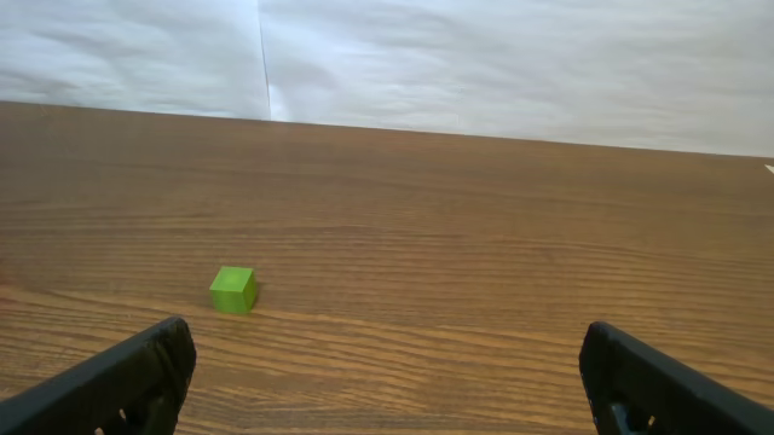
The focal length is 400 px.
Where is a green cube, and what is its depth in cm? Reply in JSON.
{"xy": [234, 290], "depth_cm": 31.0}
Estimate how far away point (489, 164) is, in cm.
55.9
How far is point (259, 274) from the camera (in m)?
0.359
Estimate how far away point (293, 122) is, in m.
0.650
